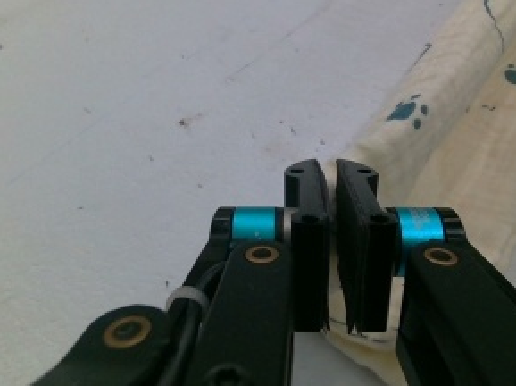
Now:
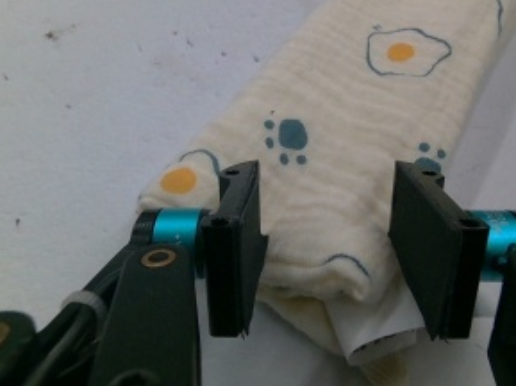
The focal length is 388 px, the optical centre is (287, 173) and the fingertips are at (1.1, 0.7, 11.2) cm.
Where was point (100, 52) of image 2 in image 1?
[222, 138]
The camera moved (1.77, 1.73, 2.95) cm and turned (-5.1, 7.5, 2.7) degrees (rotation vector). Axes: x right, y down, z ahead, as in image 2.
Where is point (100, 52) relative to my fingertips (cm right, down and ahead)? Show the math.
In image 1: (222, 138)
Lens distortion: small
Without the rotation = (222, 138) rotated by (5.1, -7.5, -2.7) degrees = (165, 106)
Parallax in x = 165 - 100 = 65 px
Pixels from centre = 165 - 287 = -122 px
Depth = (focal length × move right - pixels from centre × move ahead) / parallax = (388 × 1.77 - (-122) × 2.95) / 65 = (686.76 - (-359.9)) / 65 = 1046.66 / 65 = 16.1 cm
Right of the camera = (x - centre x) × depth / focal length = (100 - 287) × 16.1 / 388 = -7.8 cm
Down from the camera = (y - centre y) × depth / focal length = (52 - 173) × 16.1 / 388 = -5.0 cm
From the fingertips = (right, down, depth) - fingertips = (-7.8, -5.0, 16.1) - (1.1, 0.7, 11.2) = (-8.9, -5.7, 4.9) cm
Between the fingers? no
